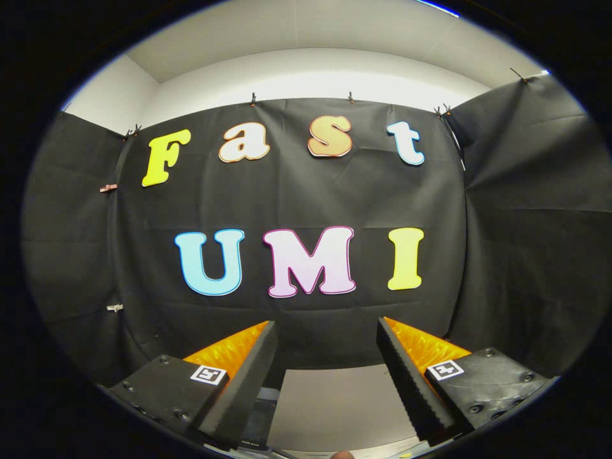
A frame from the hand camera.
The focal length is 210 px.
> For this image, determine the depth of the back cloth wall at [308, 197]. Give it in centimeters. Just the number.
82.6
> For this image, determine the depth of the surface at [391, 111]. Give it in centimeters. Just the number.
86.8
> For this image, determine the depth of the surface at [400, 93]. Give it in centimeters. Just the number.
89.1
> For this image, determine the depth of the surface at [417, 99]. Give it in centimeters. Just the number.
88.5
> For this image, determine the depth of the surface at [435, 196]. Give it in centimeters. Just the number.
81.3
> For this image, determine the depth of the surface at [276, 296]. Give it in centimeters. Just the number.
79.0
